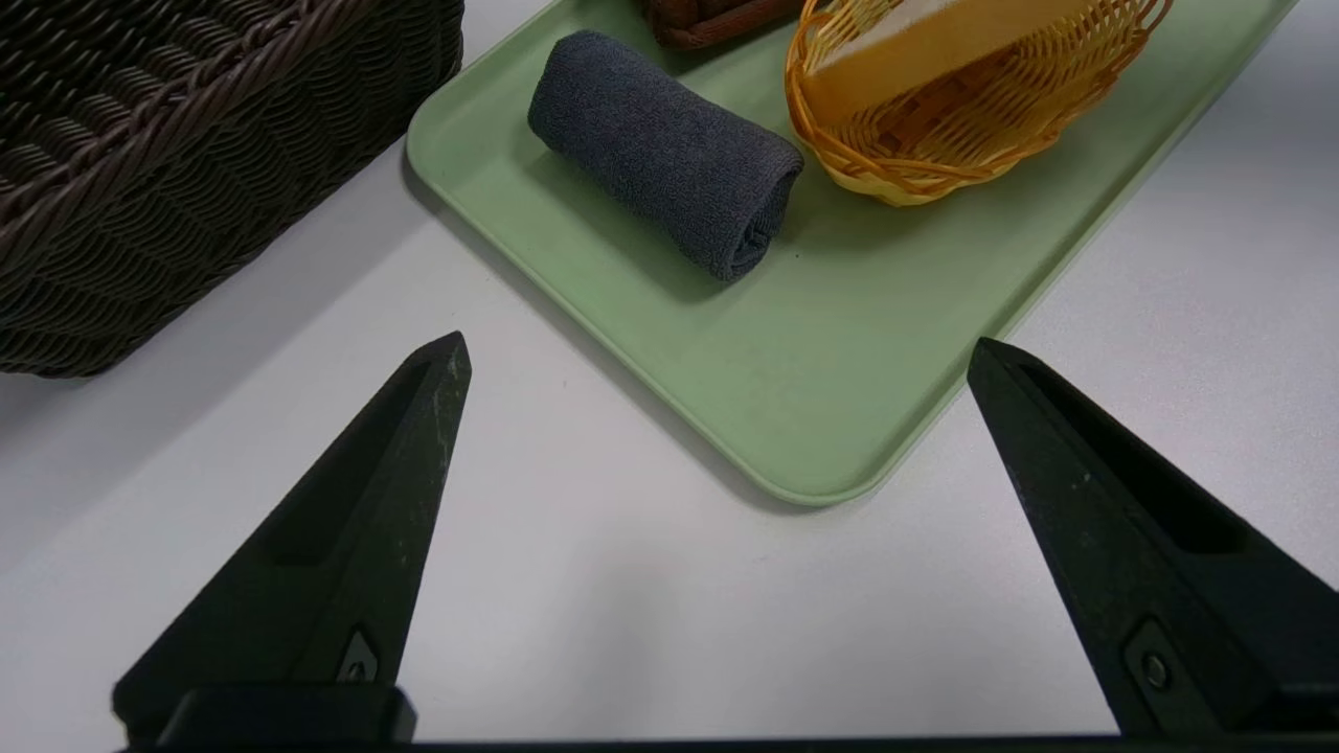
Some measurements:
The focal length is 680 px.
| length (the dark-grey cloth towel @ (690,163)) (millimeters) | 117 |
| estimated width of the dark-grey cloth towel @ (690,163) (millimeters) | 52 |
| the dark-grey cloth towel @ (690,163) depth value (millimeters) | 255 |
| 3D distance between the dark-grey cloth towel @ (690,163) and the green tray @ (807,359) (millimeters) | 90 |
